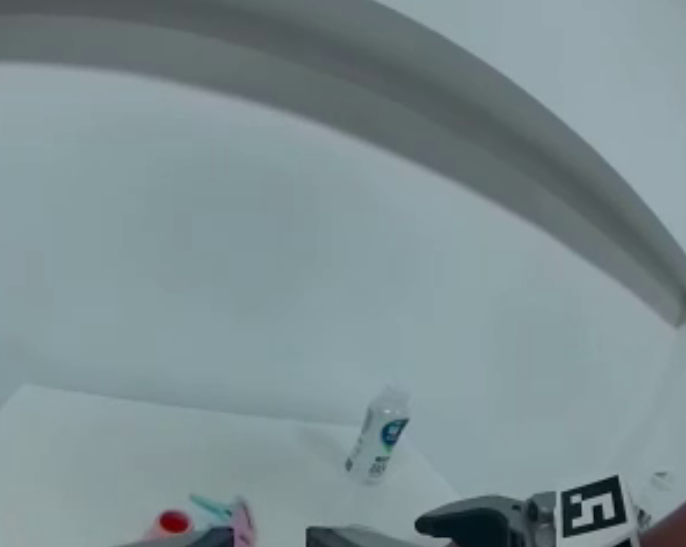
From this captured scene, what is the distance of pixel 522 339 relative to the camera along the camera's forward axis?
92.6 cm

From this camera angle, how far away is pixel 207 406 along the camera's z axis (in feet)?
2.114

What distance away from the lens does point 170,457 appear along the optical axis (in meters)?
0.428

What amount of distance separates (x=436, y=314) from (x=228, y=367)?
0.480 meters

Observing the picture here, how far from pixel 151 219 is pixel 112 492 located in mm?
459

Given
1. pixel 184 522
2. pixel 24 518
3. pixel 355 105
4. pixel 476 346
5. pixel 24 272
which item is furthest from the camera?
pixel 476 346

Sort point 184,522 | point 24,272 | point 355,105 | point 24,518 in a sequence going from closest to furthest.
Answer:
point 184,522 < point 24,518 < point 24,272 < point 355,105

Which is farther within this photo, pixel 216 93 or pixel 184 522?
pixel 216 93

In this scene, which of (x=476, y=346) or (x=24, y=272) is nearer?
(x=24, y=272)

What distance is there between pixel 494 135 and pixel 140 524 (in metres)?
0.984

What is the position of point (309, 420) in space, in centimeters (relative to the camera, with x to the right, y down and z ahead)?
(-6.8, 32.5, 72.8)

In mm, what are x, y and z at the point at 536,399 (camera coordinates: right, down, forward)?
(608, 356, 997)

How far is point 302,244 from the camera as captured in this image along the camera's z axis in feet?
2.229

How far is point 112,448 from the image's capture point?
39.7 centimetres

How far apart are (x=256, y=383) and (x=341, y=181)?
0.438m

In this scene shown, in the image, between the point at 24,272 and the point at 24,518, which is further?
the point at 24,272

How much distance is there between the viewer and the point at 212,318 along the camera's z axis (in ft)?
2.071

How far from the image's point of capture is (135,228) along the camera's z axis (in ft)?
1.855

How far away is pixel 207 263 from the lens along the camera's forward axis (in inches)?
24.34

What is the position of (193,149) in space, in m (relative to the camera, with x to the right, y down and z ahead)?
(-0.253, -0.230, 0.590)

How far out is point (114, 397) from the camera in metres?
0.572

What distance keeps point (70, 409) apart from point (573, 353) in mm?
1327

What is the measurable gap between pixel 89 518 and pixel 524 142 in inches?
42.24
